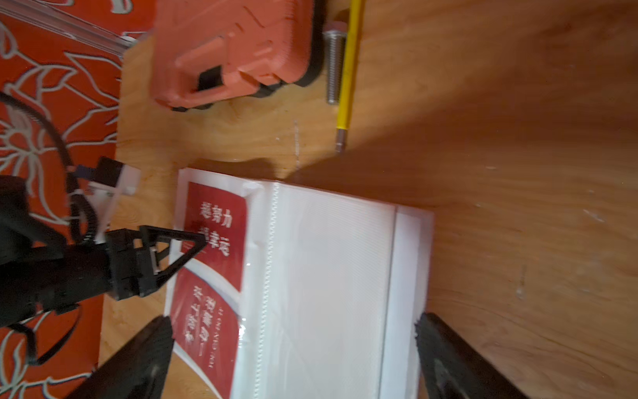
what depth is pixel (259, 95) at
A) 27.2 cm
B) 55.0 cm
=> A)
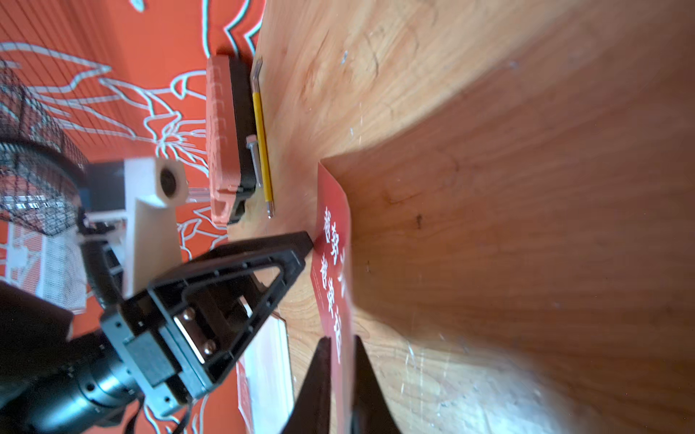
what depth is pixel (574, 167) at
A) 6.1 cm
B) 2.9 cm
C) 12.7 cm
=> A)
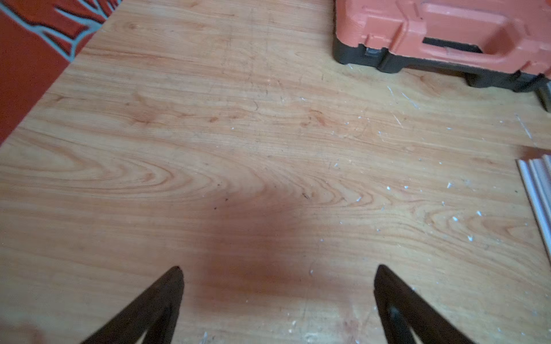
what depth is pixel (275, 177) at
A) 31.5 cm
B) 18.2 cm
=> B)
